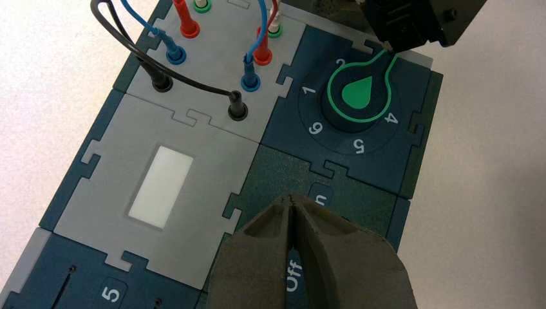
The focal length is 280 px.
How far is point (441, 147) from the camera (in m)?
0.287
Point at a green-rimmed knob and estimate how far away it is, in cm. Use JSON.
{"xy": [357, 98], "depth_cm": 17.7}
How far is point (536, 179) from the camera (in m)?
0.285
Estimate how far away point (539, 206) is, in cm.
28.0
